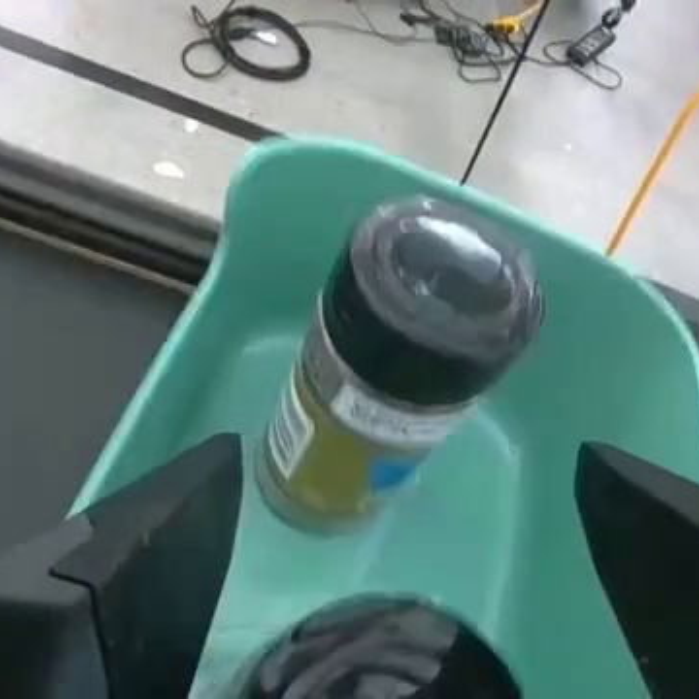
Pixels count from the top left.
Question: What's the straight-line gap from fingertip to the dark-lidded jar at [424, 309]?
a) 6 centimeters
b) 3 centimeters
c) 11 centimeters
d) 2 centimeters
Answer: b

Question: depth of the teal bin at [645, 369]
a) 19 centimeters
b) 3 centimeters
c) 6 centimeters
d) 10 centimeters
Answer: a

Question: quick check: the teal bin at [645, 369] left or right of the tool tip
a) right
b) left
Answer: a

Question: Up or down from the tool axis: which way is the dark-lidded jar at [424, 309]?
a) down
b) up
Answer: b

